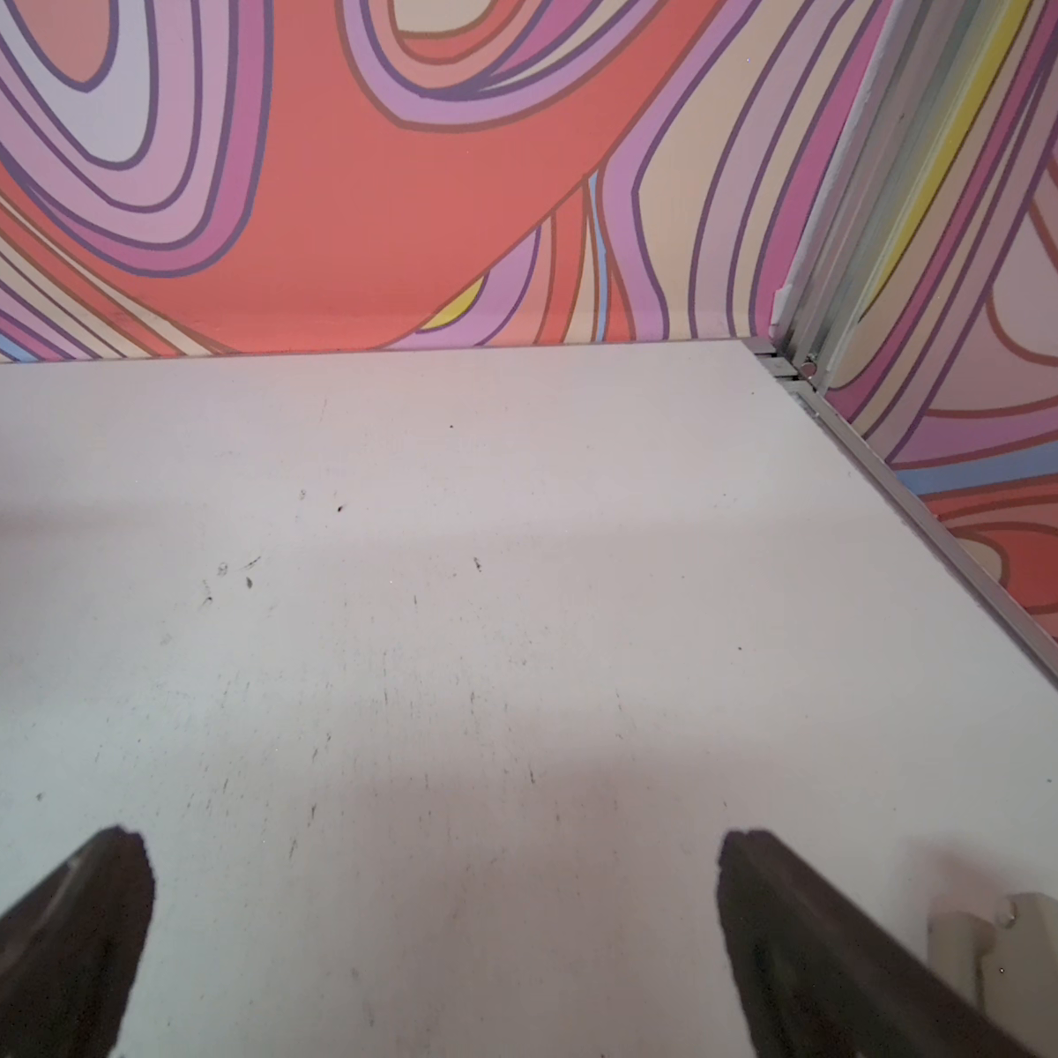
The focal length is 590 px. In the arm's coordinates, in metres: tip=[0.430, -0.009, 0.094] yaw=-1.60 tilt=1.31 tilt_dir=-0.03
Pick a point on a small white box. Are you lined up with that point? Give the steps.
Small white box: at (1054, 977)
Going straight down, the gripper lands at: (437, 1010)
Offset right in the image ≈ 0.132 m
Offset up in the image ≈ 0.000 m
Image right, in the arm's axes = (cos(yaw), sin(yaw)) = (cos(-1.60), sin(-1.60)) = (-0.029, -1.000)
Image up, in the arm's axes = (-sin(yaw), cos(yaw)) = (1.000, -0.029)
Move = offset right * image right + offset up * image up = 0.132 * (-0.029, -1.000) + 0.000 * (1.000, -0.029) = (-0.004, -0.132) m
New position = tip + move = (0.430, -0.009) + (-0.004, -0.132) = (0.426, -0.141) m
Distance to move = sqrt((-0.004)^2 + (-0.132)^2) = 0.132 m
Lined up (within 0.02 m)? 0.132 >= 0.02, so no
